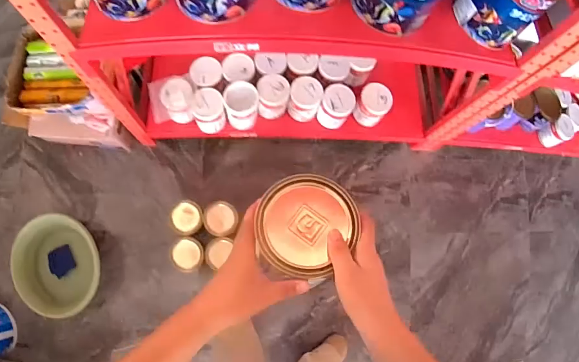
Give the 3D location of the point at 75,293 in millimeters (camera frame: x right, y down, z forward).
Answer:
(-820, 429, 1316)

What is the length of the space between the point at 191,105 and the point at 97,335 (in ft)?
3.091

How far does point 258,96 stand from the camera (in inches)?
47.90

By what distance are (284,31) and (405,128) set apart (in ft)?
1.990

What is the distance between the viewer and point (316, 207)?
431 mm

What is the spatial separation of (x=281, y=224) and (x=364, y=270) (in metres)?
0.099

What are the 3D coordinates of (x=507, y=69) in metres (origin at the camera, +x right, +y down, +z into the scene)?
(0.573, -0.294, 0.895)

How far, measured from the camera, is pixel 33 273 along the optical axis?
1295mm

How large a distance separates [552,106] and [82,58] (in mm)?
1685

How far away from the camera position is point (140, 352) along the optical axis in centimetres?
34.4

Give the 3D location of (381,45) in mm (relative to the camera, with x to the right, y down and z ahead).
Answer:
(313, -453, 1252)

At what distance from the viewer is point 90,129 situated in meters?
1.258

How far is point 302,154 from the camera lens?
1.520 metres

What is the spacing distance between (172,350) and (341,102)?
1041 mm

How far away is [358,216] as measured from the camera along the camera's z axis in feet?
1.412

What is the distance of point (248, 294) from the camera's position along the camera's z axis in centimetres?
38.6

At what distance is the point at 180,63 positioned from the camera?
1402 millimetres
